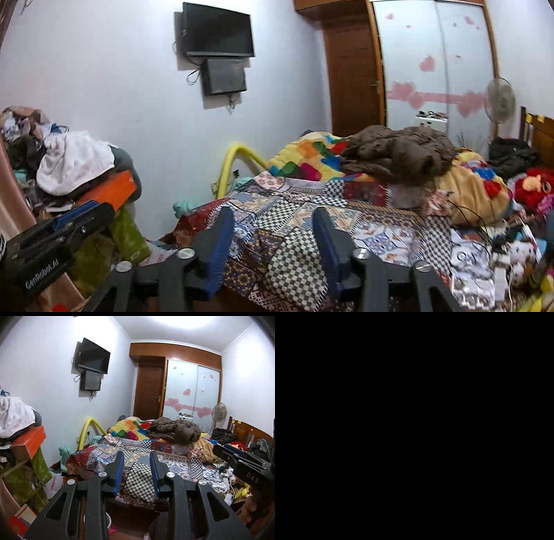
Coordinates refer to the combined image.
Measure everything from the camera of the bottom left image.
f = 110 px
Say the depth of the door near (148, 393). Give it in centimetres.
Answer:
about 321.1 centimetres
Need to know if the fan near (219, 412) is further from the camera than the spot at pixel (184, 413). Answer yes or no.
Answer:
no
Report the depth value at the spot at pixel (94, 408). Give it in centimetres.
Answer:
about 169.6 centimetres
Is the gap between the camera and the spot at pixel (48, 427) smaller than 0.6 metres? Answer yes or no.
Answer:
no
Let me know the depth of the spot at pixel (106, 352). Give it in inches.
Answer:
about 55.9 inches
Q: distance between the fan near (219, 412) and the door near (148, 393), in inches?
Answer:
about 84.4 inches
